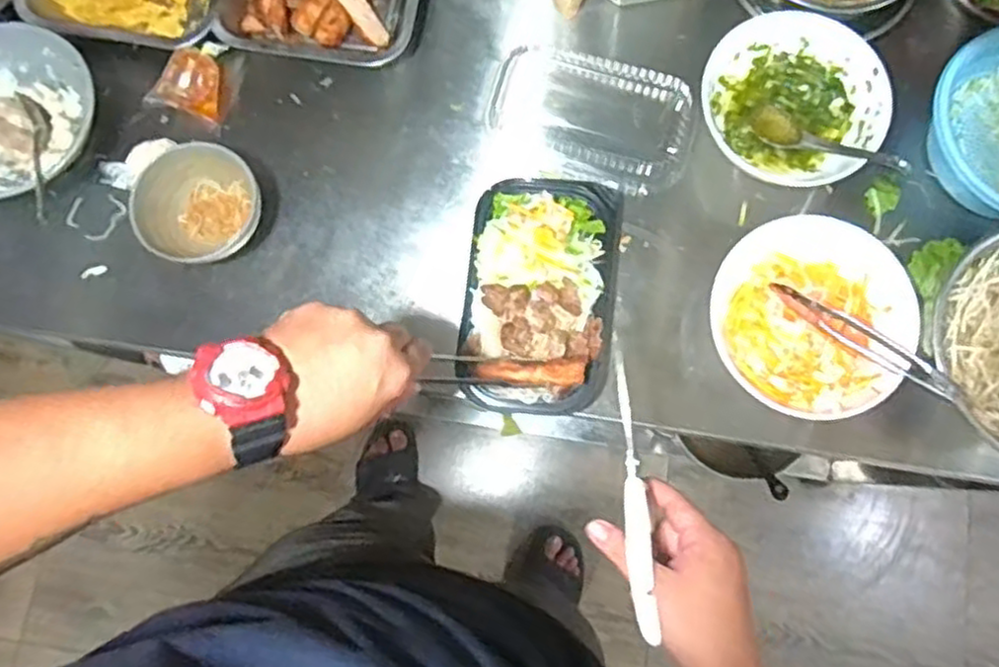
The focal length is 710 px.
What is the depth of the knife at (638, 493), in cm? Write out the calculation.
Edges: (622, 351), (648, 646)
True span across the line of sight ≈ 22.4 cm
Apparent span = sqrt((648 - 622)^2 + (646 - 351)^2) = 296 px
Distance = focal length * true span / apparent span = 710 * 22.4 / 296 = 53.7 cm
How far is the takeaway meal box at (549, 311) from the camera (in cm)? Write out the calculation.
Edges: (551, 179), (530, 415)
True span across the line of sight ≈ 22.5 cm
Apparent span = sqrt((551 - 530)^2 + (415 - 179)^2) = 237 px
Distance = focal length * true span / apparent span = 710 * 22.5 / 237 = 67.4 cm
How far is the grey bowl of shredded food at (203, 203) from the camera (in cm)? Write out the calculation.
Edges: (128, 203), (262, 203)
True span across the line of sight ≈ 13.1 cm
Apparent span = 262 - 128 = 134 px
Distance = focal length * true span / apparent span = 710 * 13.1 / 134 = 69.4 cm
